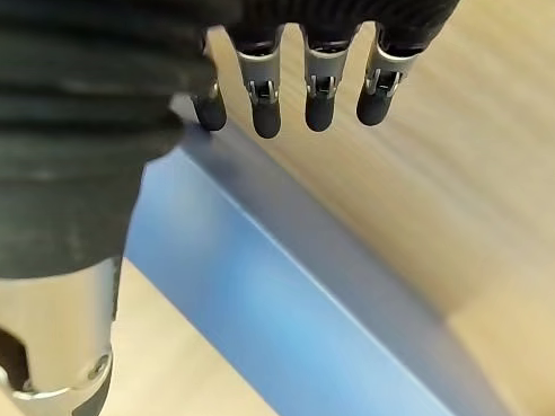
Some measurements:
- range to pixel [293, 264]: 12.0 cm.
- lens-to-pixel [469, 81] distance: 19.4 cm.
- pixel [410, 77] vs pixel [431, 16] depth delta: 12.5 cm.
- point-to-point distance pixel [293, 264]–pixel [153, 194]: 6.8 cm.
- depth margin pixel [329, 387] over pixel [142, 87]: 8.4 cm.
